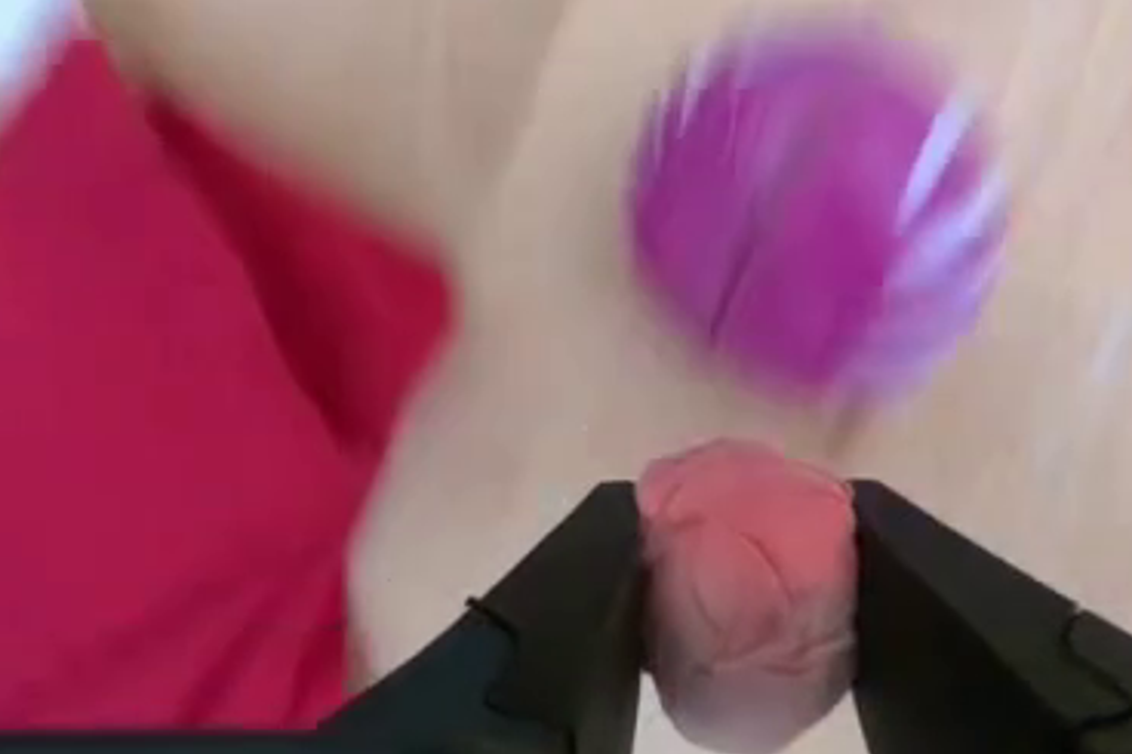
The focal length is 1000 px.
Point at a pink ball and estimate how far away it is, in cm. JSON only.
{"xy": [816, 195], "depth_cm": 12.5}
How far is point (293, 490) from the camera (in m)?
0.143
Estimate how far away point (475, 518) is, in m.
0.179
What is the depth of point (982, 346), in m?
0.171
